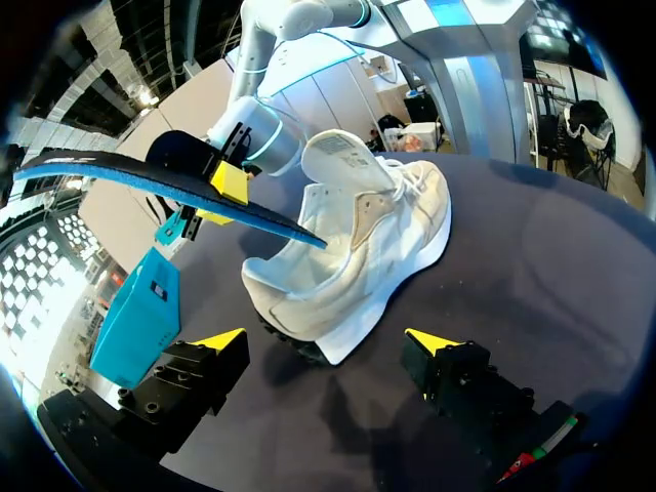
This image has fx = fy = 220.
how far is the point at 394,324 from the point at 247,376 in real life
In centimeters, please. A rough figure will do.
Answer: Somewhere around 19 cm.
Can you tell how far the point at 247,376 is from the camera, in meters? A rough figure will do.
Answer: About 0.23 m from the camera.
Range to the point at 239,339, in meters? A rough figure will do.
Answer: Roughly 0.09 m from the viewpoint.
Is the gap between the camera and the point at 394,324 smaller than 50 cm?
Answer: yes
